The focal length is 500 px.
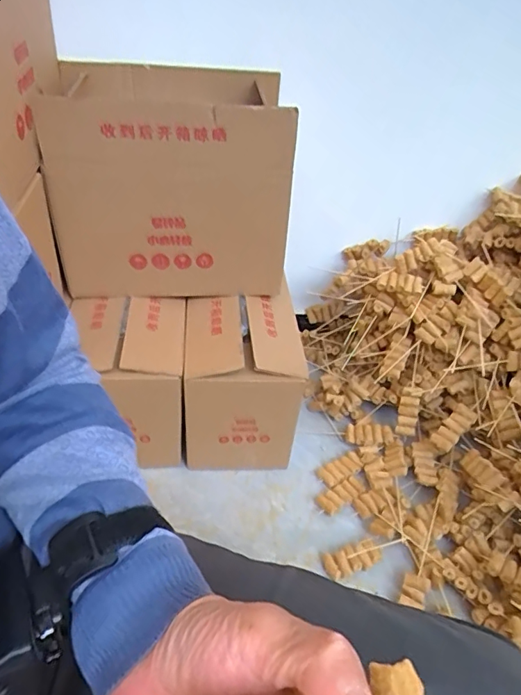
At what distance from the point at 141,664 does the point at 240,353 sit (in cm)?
58.0

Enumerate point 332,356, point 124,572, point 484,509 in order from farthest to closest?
point 332,356 > point 484,509 > point 124,572

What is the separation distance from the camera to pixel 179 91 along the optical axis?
0.759 metres

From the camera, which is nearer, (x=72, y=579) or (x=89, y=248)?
(x=72, y=579)

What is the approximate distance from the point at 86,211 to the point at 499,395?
787 millimetres

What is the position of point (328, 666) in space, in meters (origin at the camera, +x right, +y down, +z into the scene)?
(0.024, 0.111, 0.174)

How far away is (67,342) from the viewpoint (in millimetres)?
332

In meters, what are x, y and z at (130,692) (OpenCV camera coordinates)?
(-0.057, 0.151, 0.217)

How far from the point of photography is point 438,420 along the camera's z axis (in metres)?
1.014

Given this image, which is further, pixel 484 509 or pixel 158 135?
pixel 484 509

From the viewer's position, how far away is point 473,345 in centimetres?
94.1

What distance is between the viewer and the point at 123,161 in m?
0.735

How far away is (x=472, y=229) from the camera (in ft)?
3.493

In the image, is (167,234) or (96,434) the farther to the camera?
(167,234)

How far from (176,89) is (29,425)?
64.3 cm

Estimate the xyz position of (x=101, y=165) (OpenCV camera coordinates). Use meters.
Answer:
(-0.236, -0.270, 0.740)

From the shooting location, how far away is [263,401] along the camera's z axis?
795mm

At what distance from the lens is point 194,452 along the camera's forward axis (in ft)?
2.881

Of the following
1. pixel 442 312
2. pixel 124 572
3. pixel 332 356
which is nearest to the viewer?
pixel 124 572

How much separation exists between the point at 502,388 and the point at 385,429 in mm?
225

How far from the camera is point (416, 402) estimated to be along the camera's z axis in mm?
959

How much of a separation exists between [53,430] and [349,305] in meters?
0.851

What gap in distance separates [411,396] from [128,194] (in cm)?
62.8
